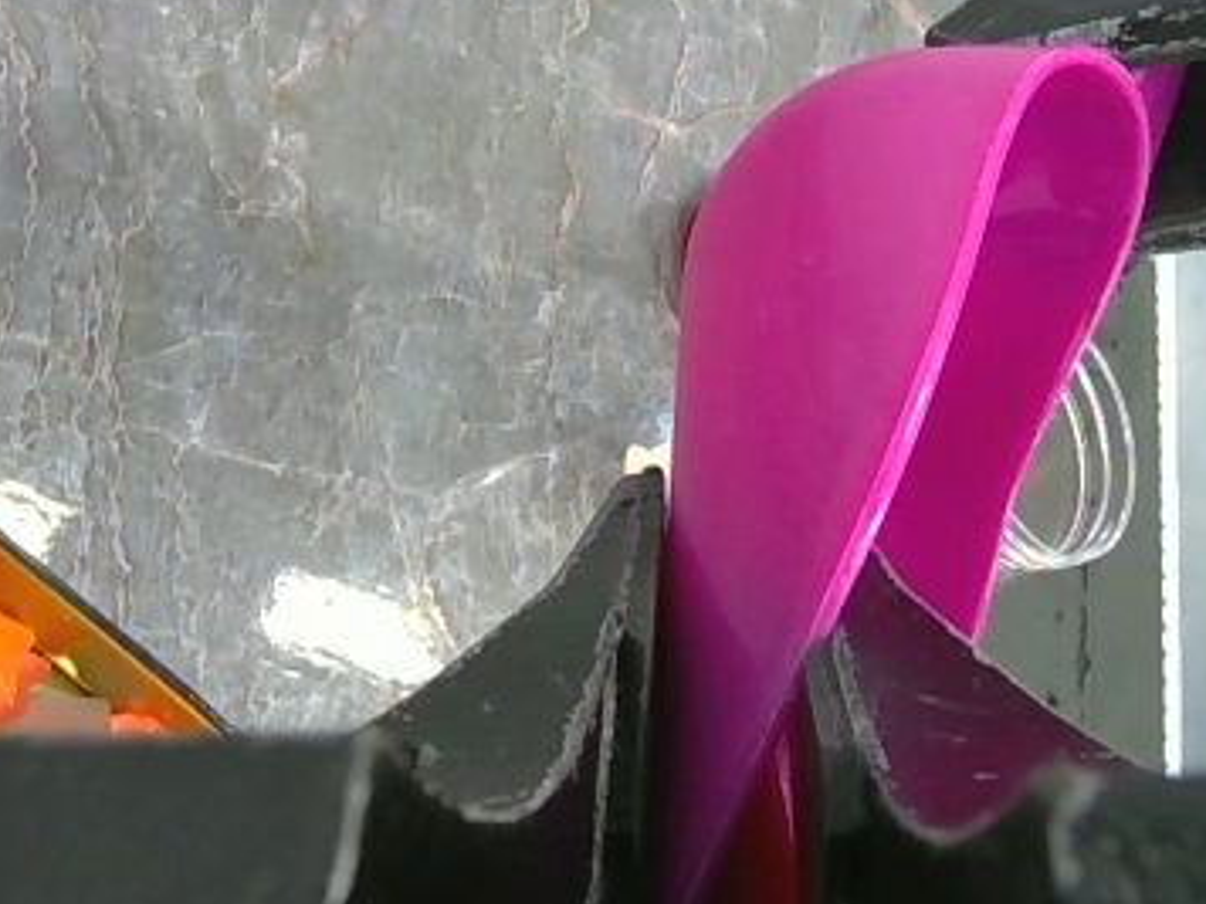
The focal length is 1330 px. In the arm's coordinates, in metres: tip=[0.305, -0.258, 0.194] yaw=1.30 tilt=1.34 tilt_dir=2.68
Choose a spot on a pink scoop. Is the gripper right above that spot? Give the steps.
Pink scoop: pixel (906, 259)
Where the gripper would land: (196, 684)
Error right in the picture ≈ -0.010 m (measured in the arm's xy plane; from this camera angle, the point appears right of the landing spot)
Error up in the picture ≈ 0.013 m
Picture right, in the arm's axes = (cos(yaw), sin(yaw)) = (cos(1.30), sin(1.30)) = (0.267, 0.964)
Picture up, in the arm's axes = (-sin(yaw), cos(yaw)) = (-0.964, 0.267)
Move = error right · picture right + error up · picture up = -0.010 · (0.267, 0.964) + 0.013 · (-0.964, 0.267) = (-0.015, -0.006) m
Goal = tip + move = (0.305, -0.258) + (-0.015, -0.006) = (0.290, -0.264) m
Distance to move = √((-0.015)² + (-0.006)²) = 0.016 m
Lined up (within 0.02 m)? 0.016 < 0.02, so yes
